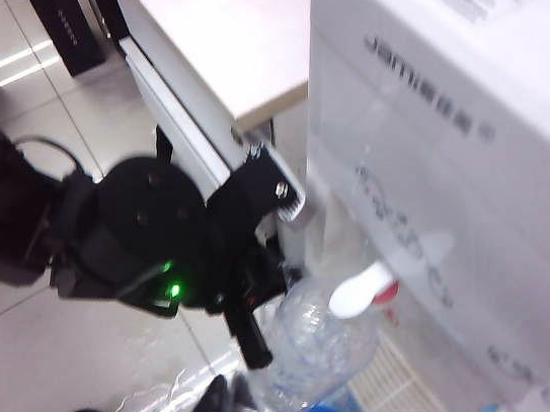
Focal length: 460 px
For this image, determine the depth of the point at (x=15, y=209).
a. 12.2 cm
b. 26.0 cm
b. 26.0 cm
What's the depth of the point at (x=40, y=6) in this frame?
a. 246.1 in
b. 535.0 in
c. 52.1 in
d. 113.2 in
c. 52.1 in
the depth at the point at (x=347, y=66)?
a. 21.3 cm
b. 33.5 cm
a. 21.3 cm
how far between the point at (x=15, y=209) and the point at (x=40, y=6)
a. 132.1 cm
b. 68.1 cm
a. 132.1 cm
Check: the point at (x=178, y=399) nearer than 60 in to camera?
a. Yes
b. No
a. Yes
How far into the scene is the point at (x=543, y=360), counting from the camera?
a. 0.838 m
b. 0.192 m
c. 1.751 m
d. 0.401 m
b. 0.192 m
